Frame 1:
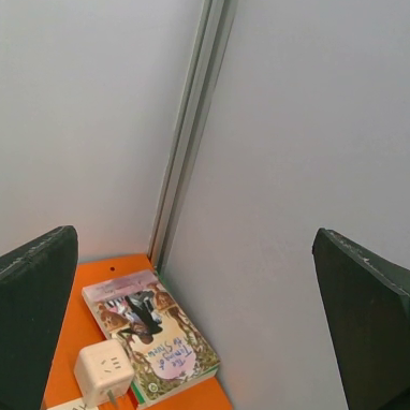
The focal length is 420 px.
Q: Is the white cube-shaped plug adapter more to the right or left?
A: left
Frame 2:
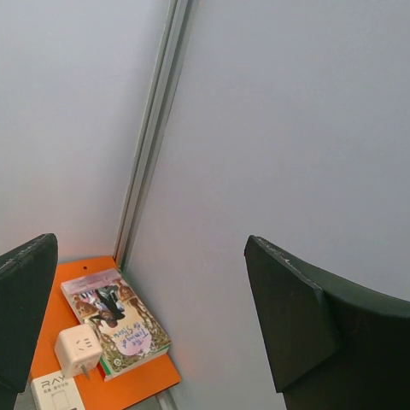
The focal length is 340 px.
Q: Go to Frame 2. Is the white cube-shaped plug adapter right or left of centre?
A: left
